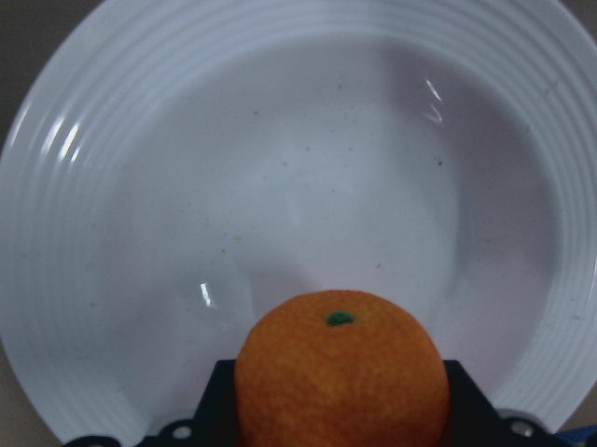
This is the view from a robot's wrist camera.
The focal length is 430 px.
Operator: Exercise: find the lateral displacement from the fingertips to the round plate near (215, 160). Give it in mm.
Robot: 40 millimetres left
